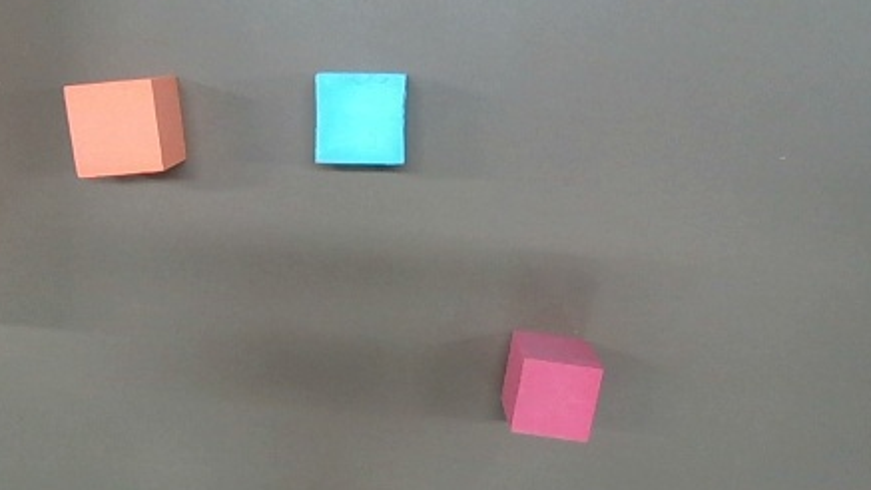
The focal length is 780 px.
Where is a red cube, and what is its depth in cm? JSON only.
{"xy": [553, 387], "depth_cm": 55.8}
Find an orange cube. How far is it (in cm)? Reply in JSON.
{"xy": [128, 126], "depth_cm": 51.8}
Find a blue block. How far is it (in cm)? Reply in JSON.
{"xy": [363, 116], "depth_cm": 51.8}
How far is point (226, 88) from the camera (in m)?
0.571
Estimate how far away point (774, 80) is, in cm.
56.7
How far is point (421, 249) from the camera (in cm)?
59.7
